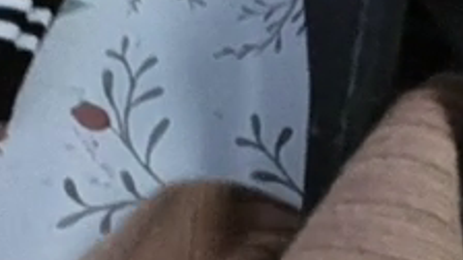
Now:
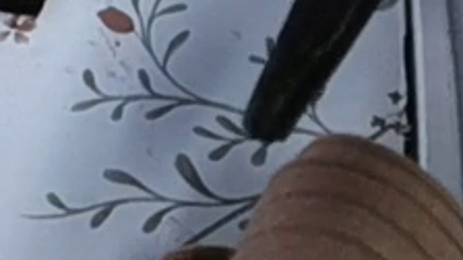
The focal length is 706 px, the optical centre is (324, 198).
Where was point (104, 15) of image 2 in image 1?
[77, 112]
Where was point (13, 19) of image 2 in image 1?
out of view
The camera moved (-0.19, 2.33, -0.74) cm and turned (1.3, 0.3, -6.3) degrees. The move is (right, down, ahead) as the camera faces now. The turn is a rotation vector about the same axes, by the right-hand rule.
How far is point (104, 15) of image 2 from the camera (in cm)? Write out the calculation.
Match in image 1: (77, 112)
Lens distortion: too large to triangulate
Depth by eye ≈ 16.9 cm
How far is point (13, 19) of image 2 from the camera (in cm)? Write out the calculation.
Match in image 1: out of view, so can't triangulate
Depth by eye ≈ 16.1 cm
